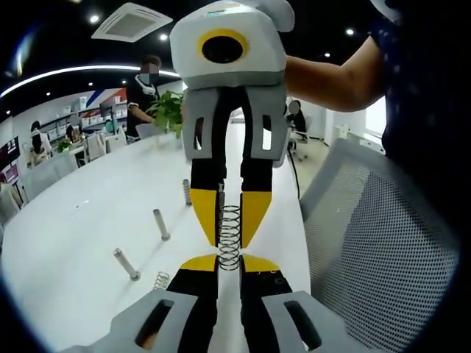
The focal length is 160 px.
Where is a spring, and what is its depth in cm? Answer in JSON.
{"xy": [229, 237], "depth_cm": 11.8}
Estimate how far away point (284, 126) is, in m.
0.105
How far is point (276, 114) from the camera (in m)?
0.105
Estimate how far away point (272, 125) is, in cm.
10.7
